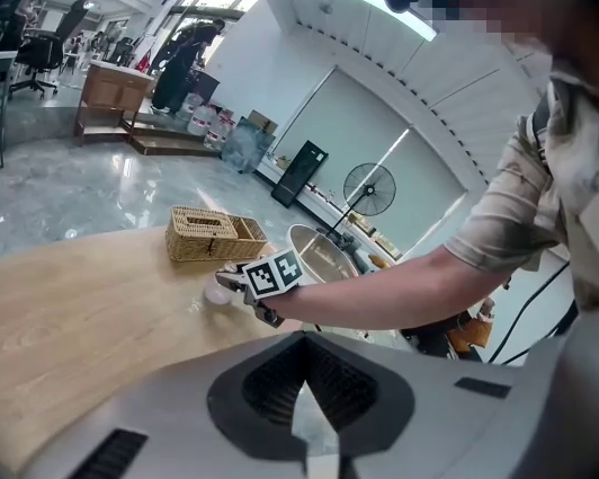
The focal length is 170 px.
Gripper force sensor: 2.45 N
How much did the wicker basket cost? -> The photo can't show what the wicker basket cost, so I can't tell.
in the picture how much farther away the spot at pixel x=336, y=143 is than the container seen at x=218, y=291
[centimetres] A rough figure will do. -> 258 centimeters
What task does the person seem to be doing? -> They seem to be using a hand-worn gripper to pick up or put down a small, pale object on the table.
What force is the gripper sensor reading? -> 2.45 N
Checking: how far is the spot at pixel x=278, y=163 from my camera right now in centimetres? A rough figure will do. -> 318 centimeters
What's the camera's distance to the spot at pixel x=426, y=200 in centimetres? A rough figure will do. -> 298 centimeters
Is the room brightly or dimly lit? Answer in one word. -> Brightly
